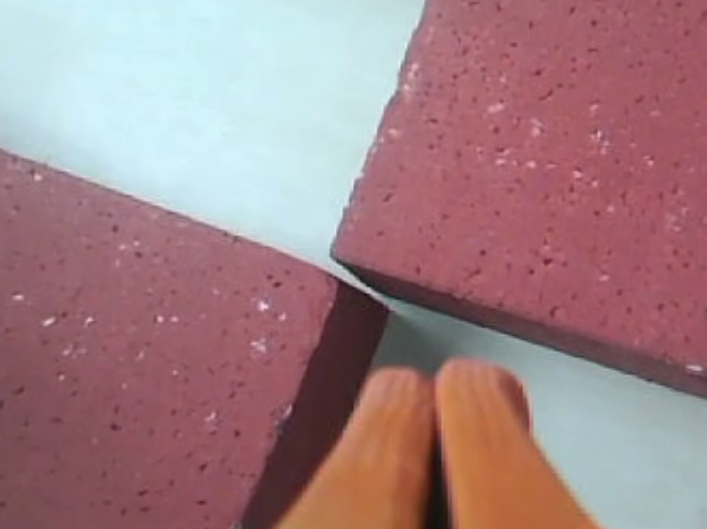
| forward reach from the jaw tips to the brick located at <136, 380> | 16 cm |
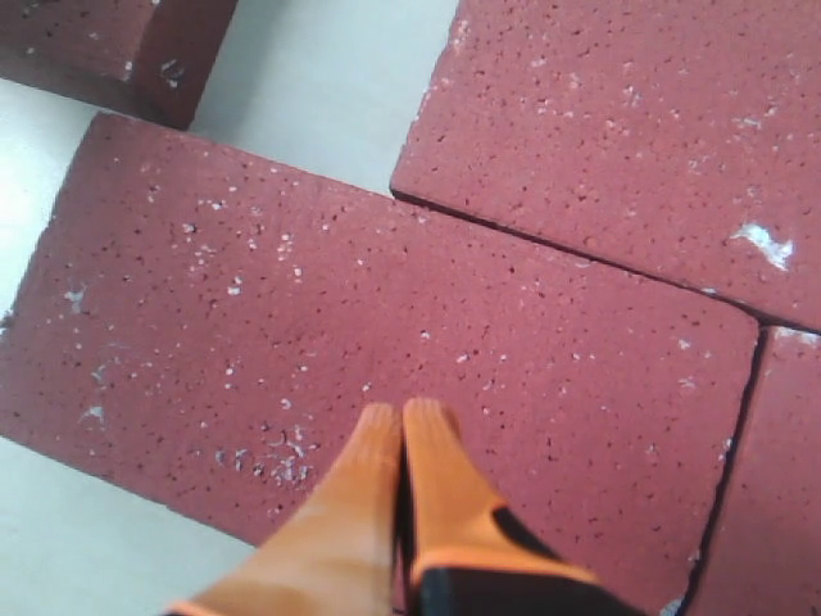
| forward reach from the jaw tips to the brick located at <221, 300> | 10 cm |
